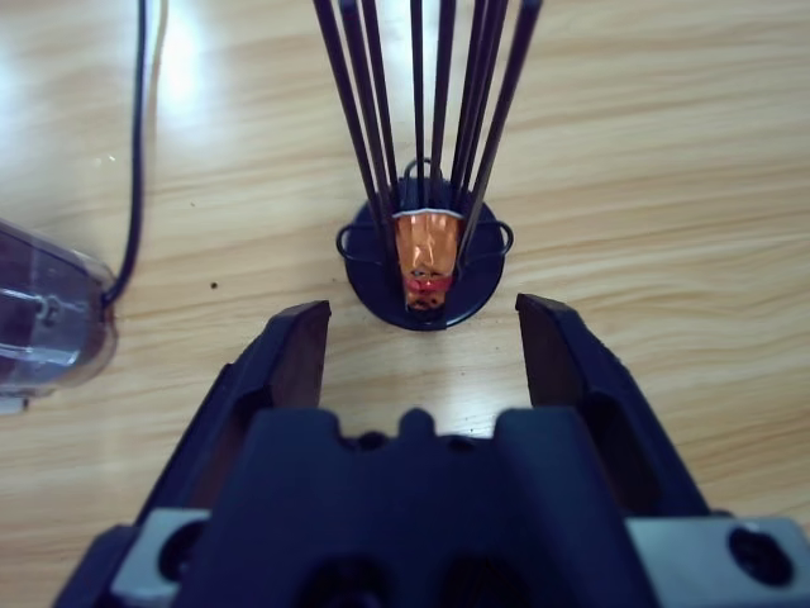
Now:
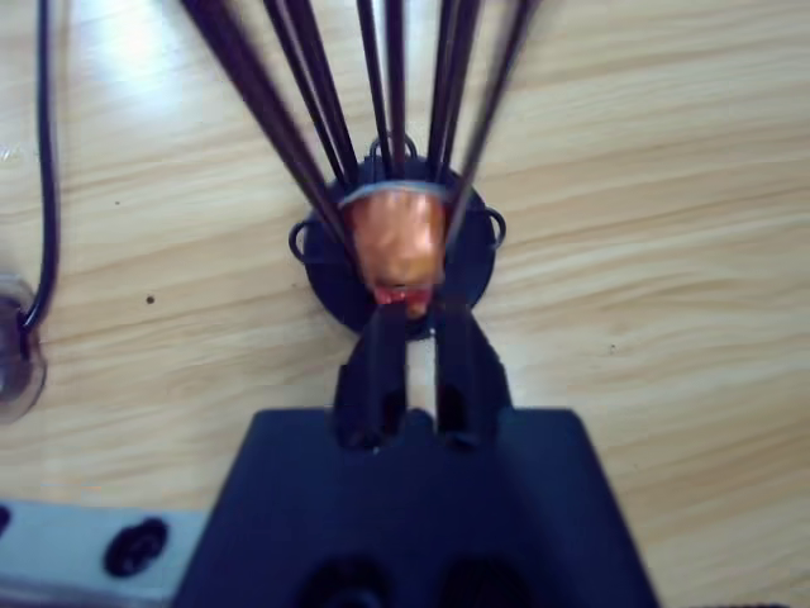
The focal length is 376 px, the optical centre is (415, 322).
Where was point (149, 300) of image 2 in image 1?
[213, 286]
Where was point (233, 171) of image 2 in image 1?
[289, 185]
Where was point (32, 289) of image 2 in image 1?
[113, 272]
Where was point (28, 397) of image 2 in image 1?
[98, 362]
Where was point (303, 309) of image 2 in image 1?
[340, 300]
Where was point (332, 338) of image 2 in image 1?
[363, 326]
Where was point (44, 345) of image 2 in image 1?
[118, 319]
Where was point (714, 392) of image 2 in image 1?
[694, 388]
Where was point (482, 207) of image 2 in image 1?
[493, 219]
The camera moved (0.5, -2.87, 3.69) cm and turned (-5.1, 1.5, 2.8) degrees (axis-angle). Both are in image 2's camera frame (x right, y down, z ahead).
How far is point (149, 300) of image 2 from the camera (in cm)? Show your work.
In image 1: (213, 286)
Lens distortion: small
Corrected for the turn = (213, 286) rotated by (5.1, -1.5, -2.8) degrees = (195, 262)
Disparity in x = 195 - 149 = 46 px
Pixels from centre = 195 - 415 = -220 px
Depth = (focal length * move right - pixels from centre * move ahead) / disparity = (376 * 0.5 - (-220) * 3.69) / 46 = (188 - (-811.8)) / 46 = 999.8 / 46 = 21.7 cm
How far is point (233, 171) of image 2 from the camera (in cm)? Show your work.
In image 1: (289, 185)
Lens distortion: small
Corrected for the turn = (289, 185) rotated by (5.1, -1.5, -2.8) degrees = (265, 151)
Disparity in x = 265 - 233 = 32 px
Pixels from centre = 265 - 415 = -150 px
Depth = (focal length * move right - pixels from centre * move ahead) / disparity = (376 * 0.5 - (-150) * 3.69) / 32 = (188 - (-553.5)) / 32 = 741.5 / 32 = 23.2 cm
